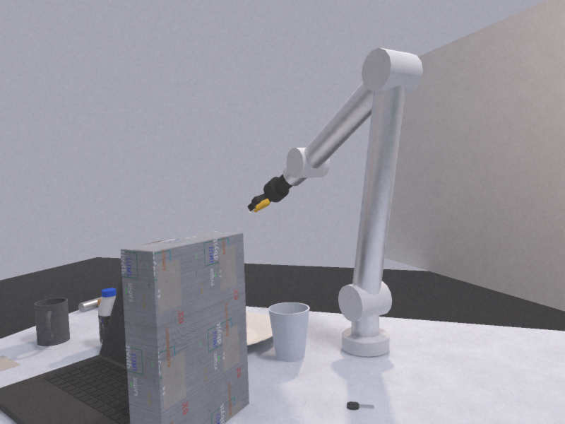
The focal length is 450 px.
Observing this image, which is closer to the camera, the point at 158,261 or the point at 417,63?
the point at 158,261

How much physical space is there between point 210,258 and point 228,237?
49 mm

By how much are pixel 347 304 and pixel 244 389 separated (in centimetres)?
30.1

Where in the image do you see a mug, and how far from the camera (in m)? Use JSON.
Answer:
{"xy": [51, 321], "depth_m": 1.015}

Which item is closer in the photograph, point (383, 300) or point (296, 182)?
point (383, 300)

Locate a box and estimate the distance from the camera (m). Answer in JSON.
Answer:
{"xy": [186, 329], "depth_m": 0.594}

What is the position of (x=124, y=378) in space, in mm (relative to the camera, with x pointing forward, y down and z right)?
(807, 298, -283)

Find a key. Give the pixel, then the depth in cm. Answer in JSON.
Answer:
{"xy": [357, 405], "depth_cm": 70.4}

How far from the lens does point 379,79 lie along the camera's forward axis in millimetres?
807

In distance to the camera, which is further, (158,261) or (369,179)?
(369,179)

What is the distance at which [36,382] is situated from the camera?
80.2cm

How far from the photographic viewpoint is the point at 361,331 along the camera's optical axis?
3.008ft

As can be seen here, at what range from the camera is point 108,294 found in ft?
3.21

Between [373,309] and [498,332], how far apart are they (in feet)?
1.11

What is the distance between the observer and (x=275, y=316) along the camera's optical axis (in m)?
0.88

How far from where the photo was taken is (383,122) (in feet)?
2.72

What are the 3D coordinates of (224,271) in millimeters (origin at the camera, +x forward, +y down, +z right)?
(667, 87, -85)

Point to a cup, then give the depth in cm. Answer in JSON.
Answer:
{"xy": [289, 330], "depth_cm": 87.5}

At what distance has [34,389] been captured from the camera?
774 mm

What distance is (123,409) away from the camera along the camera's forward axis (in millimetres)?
696
